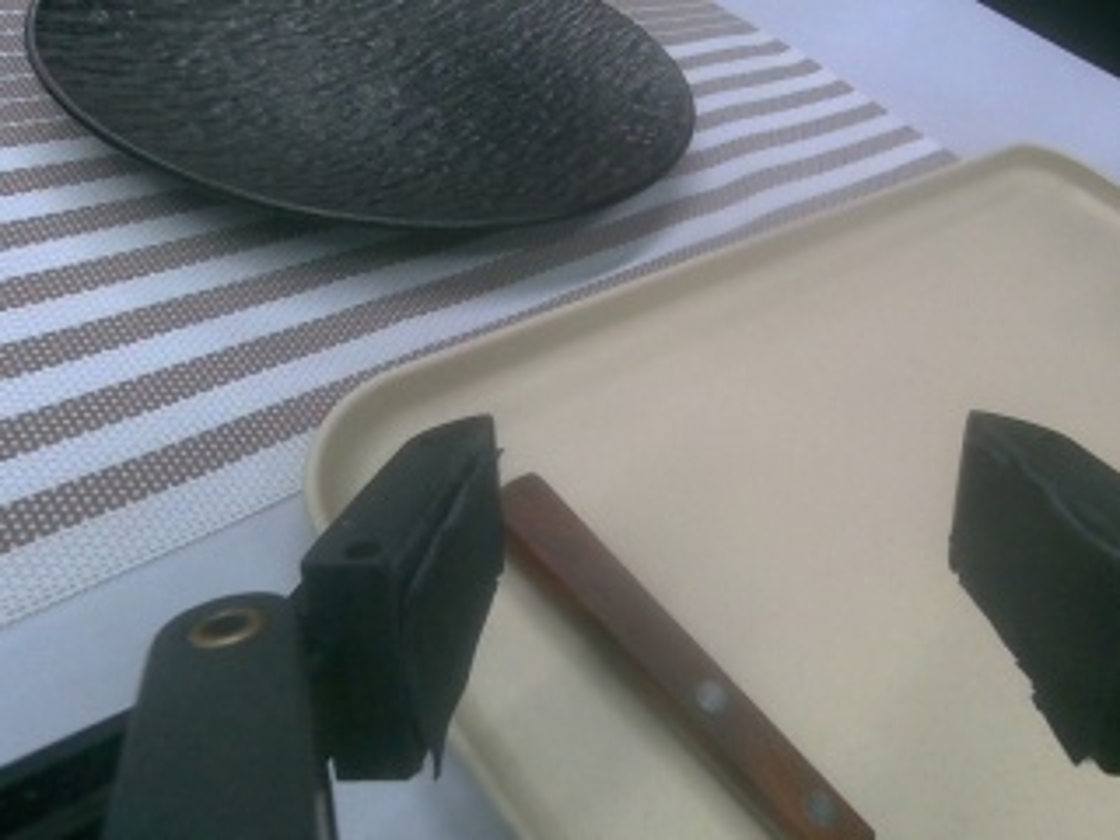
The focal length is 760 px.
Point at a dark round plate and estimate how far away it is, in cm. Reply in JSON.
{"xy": [390, 113], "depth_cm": 26.0}
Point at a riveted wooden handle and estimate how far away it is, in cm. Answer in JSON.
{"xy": [558, 551], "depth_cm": 15.7}
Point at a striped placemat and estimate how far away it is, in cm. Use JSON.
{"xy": [152, 323], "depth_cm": 18.6}
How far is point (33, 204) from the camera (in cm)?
20.3
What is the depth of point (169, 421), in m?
0.170
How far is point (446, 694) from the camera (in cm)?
7.8
